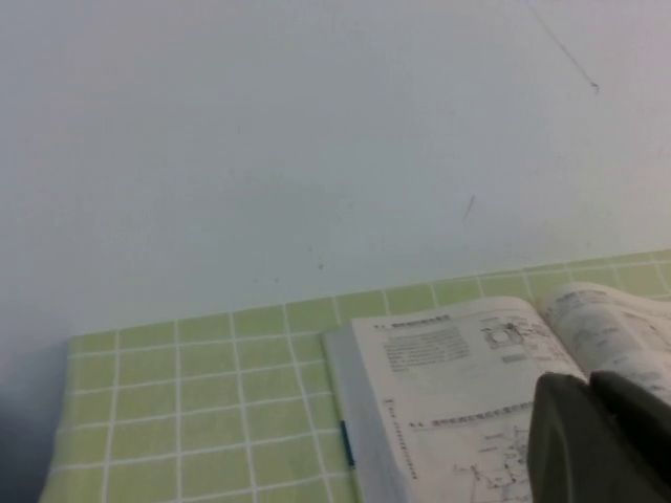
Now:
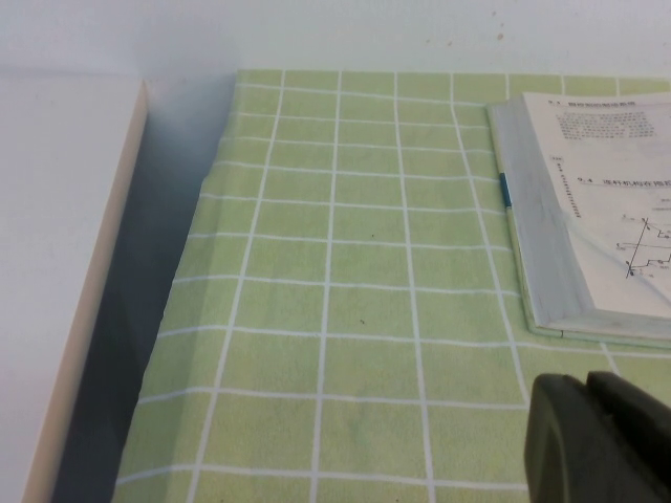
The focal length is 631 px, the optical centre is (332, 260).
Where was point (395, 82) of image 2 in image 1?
[231, 322]
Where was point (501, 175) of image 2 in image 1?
[342, 423]
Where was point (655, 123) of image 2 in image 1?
[469, 338]
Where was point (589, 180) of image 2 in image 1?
[420, 424]
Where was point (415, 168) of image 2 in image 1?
[260, 430]
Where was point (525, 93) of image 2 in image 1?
[353, 320]
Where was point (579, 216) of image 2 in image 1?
[415, 475]
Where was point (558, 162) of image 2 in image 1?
[390, 406]
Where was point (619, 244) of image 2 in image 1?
out of view
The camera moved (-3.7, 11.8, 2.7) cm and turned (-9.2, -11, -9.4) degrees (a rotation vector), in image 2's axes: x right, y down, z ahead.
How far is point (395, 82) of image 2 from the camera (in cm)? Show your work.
Same point in image 1: (231, 322)
Lens distortion: small
With the camera's turn undone = (231, 322) rotated by (9.2, 11, 9.4) degrees = (352, 213)
Parallax in y = 213 - 82 = 131 px
Pixels from centre = 213 - 260 = -47 px
Depth = (focal length · move down - pixels from centre · move ahead) / parallax = (631 · 11.8 - (-47) · 2.7) / 131 = (7445.8 - (-126.9)) / 131 = 7572.7 / 131 = 57.8 cm
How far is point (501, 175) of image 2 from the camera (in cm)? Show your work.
Same point in image 1: (342, 423)
Lens distortion: small
With the camera's turn undone = (342, 423) rotated by (9.2, 11, 9.4) degrees = (444, 330)
Parallax in y = 330 - 175 = 155 px
Pixels from centre = 330 - 260 = 70 px
Depth = (focal length · move down - pixels from centre · move ahead) / parallax = (631 · 11.8 - 70 · 2.7) / 155 = (7445.8 - 189) / 155 = 7256.8 / 155 = 46.8 cm
